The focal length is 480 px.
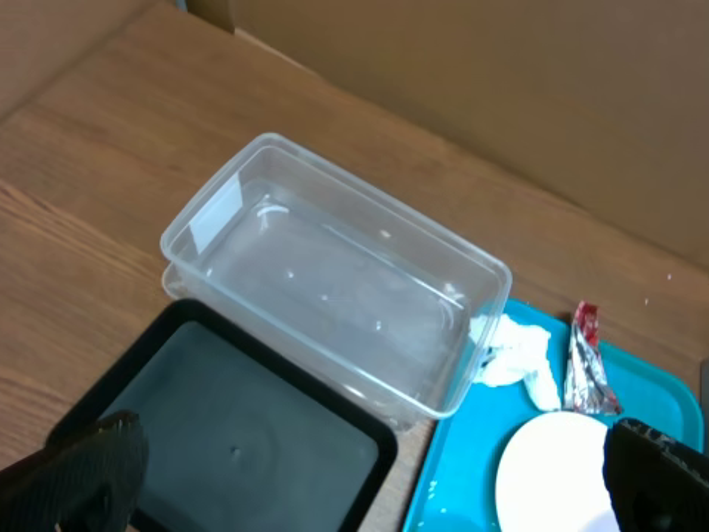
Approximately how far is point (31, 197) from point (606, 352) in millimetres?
705

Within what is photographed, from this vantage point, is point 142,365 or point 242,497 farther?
point 142,365

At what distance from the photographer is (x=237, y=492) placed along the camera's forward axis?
1.472 feet

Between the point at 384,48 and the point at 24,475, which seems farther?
the point at 384,48

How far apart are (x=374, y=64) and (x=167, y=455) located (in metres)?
0.552

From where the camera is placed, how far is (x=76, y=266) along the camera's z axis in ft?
1.729

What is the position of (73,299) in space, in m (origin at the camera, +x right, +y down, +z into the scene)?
(-0.292, 0.035, 0.510)

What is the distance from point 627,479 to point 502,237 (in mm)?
588

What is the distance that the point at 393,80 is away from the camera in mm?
684

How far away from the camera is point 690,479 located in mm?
68

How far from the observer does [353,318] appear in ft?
1.808

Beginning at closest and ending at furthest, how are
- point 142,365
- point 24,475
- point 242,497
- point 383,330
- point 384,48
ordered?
1. point 24,475
2. point 242,497
3. point 142,365
4. point 383,330
5. point 384,48

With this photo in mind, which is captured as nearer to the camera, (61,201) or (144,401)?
(144,401)

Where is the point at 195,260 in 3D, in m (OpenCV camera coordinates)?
(-0.170, -0.005, 0.523)

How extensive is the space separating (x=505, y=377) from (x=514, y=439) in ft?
0.218

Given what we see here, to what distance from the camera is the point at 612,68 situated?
0.525 metres

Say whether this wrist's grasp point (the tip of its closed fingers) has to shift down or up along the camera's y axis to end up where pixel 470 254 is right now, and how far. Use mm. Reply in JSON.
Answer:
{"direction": "up", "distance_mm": 46}

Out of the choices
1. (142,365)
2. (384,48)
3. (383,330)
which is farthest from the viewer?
(384,48)

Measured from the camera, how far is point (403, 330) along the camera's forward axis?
0.555 meters

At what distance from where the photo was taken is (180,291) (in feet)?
1.725

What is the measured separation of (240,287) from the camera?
21.45 inches

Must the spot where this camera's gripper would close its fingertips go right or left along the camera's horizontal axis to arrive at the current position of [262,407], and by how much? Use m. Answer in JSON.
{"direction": "left", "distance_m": 0.096}

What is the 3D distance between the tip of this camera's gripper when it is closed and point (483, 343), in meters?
0.382

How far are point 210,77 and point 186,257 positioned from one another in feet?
1.046

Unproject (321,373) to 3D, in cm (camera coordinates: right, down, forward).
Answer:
(-3.2, 10.5, 47.4)

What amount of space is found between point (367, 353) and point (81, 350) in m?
0.290

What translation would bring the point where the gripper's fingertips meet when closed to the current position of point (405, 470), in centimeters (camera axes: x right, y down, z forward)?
(4.8, 17.4, 38.9)
